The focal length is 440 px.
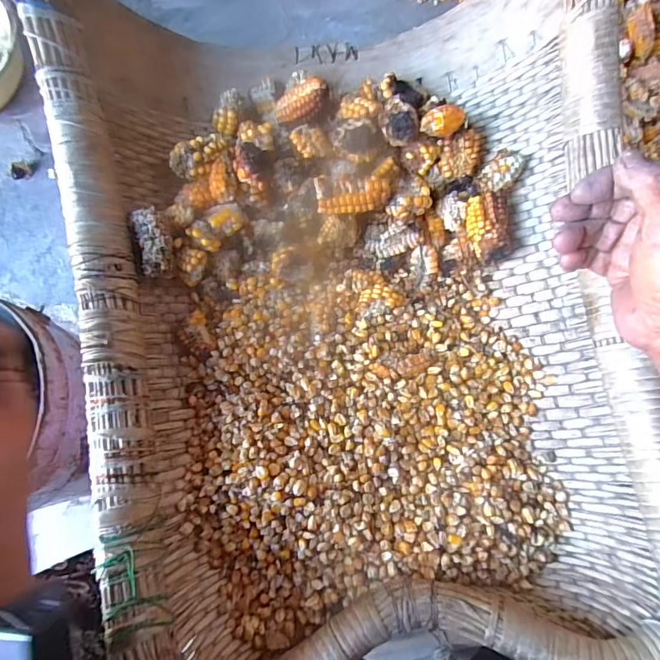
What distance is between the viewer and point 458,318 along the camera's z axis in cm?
37.5

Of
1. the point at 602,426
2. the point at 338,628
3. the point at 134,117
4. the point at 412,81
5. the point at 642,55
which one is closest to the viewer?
the point at 338,628

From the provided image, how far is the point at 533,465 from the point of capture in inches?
13.28

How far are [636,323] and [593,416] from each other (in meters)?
0.117

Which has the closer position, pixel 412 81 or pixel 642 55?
pixel 412 81

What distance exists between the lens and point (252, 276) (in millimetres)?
372

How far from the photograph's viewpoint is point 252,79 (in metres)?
0.422

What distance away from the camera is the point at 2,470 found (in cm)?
20.8

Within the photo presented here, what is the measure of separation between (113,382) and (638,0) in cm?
110.9

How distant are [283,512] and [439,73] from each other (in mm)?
401

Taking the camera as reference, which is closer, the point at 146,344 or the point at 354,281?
the point at 146,344

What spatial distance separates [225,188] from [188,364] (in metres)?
0.145

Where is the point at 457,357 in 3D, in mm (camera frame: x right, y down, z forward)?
(102, 22, 356)

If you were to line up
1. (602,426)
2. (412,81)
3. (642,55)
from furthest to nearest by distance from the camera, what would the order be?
(642,55), (412,81), (602,426)

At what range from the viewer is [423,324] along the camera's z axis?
37.0 centimetres

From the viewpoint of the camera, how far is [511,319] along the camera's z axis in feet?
1.224

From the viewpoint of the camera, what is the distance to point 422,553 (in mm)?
302

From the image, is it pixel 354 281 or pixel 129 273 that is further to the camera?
pixel 354 281

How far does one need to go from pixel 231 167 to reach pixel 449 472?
29.4 centimetres

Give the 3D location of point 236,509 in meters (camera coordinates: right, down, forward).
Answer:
(-0.067, 0.129, 0.318)

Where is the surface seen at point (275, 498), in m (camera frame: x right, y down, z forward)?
(-0.039, 0.121, 0.317)

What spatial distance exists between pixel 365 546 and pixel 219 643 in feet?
0.375

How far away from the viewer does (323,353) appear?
0.357 meters
